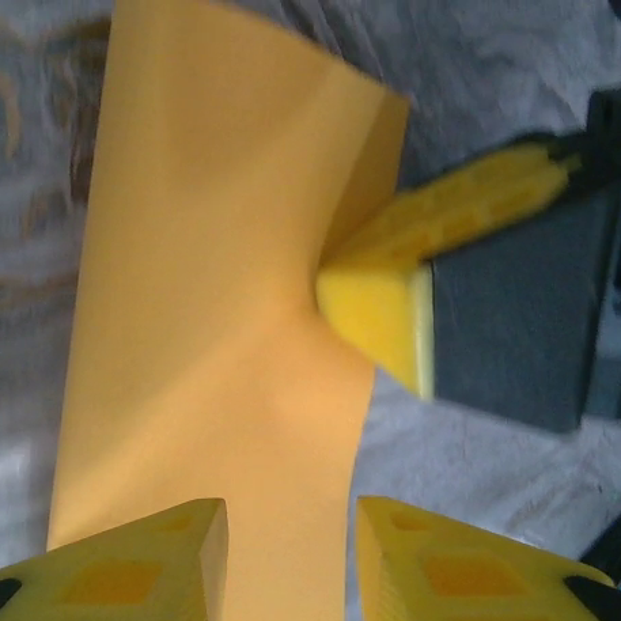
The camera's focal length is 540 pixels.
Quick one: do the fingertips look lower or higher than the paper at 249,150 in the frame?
lower
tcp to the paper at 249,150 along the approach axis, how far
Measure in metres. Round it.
about 0.06 metres
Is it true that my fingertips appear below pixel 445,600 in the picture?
no
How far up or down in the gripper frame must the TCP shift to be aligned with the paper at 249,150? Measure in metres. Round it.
up 0.06 metres
